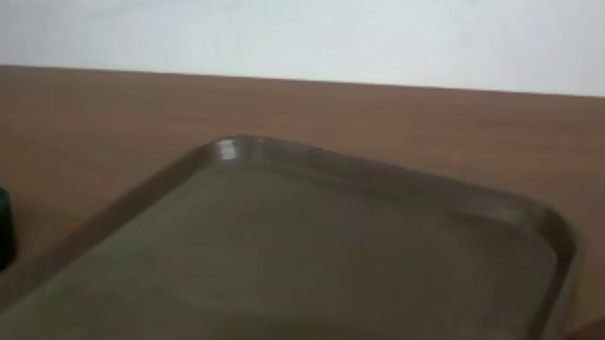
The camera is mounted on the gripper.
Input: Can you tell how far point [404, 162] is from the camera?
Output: about 19.9 inches
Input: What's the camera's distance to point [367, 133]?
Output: about 21.7 inches
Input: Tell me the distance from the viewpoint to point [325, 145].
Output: about 21.3 inches
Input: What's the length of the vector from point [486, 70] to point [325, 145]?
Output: about 7.5 inches
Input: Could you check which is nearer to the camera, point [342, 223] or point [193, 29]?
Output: point [342, 223]
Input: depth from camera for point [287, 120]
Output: about 23.2 inches
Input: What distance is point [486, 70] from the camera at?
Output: about 23.9 inches
